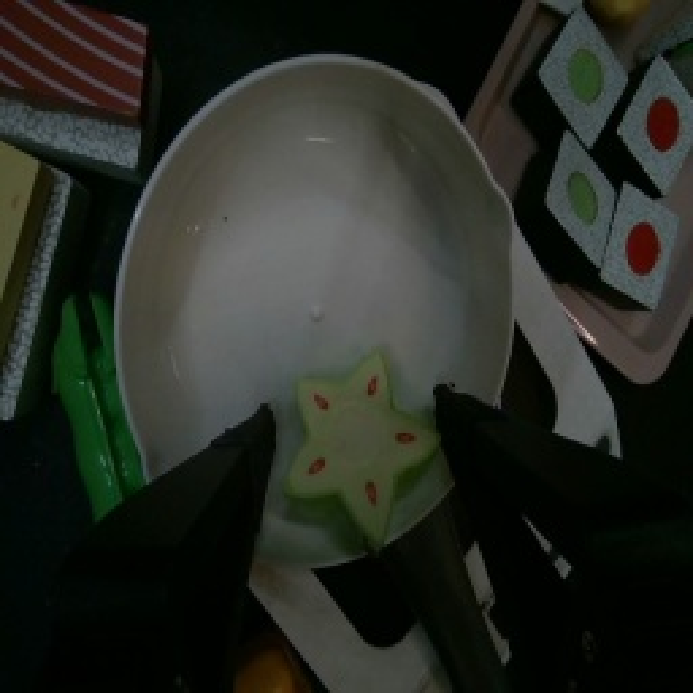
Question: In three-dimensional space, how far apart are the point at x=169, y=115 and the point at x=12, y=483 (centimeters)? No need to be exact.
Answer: ~12 cm

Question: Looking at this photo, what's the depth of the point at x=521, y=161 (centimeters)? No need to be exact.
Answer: ~20 cm

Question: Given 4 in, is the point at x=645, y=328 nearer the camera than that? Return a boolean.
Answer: false

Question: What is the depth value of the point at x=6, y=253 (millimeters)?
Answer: ~136 mm

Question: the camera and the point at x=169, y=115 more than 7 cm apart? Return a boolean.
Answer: true

